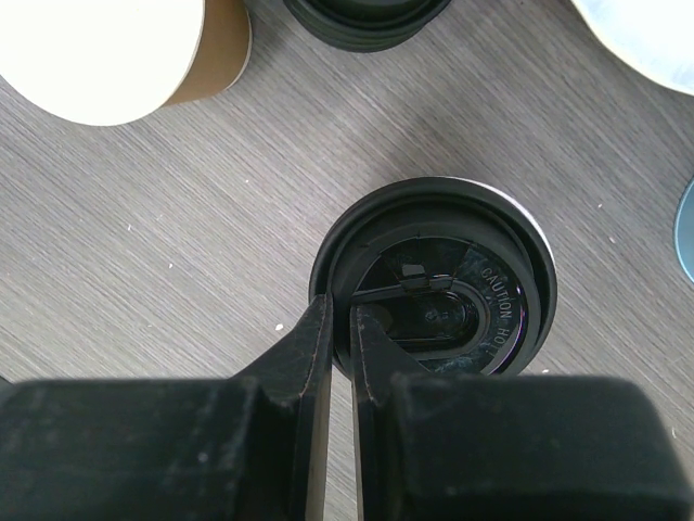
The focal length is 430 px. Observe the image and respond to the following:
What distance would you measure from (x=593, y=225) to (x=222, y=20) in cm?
21.3

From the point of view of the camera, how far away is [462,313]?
141 mm

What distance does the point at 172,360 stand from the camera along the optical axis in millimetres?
298

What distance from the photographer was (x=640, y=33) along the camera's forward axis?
0.551 ft

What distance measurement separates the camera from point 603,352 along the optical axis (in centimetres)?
26.1

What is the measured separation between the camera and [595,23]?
16.7 cm

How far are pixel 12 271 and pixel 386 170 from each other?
264 millimetres

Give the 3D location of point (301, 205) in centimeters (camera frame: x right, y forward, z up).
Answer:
(-2.8, 25.1, 3.2)

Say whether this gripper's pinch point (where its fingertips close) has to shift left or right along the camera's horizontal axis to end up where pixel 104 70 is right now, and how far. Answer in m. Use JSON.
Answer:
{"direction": "left", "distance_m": 0.083}

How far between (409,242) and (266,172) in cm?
13.8

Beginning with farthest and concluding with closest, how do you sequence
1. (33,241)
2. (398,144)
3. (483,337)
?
(33,241) > (398,144) > (483,337)

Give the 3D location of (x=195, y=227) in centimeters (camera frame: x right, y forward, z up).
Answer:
(-9.5, 26.3, 2.0)

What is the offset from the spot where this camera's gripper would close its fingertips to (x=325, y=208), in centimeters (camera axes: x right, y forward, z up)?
(-1.1, 10.0, 4.8)

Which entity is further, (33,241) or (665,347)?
(33,241)

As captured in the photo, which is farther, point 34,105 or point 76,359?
point 76,359

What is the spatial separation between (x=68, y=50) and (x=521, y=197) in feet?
0.71

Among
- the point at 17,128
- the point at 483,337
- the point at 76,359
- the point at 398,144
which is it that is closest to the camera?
the point at 483,337

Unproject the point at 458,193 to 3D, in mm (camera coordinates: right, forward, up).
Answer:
(36, 138, 22)

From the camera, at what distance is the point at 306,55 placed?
0.733 ft

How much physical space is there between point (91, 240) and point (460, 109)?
0.24m

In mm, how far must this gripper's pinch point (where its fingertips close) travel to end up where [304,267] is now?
118

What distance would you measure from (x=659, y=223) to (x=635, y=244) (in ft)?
0.05

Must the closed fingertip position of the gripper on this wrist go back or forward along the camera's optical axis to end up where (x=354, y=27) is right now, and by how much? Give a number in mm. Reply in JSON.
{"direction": "forward", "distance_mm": 23}

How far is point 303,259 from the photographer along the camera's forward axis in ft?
0.86

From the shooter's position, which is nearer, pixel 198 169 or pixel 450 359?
pixel 450 359

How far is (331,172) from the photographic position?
0.24m

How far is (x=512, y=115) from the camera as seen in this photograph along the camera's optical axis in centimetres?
22.2
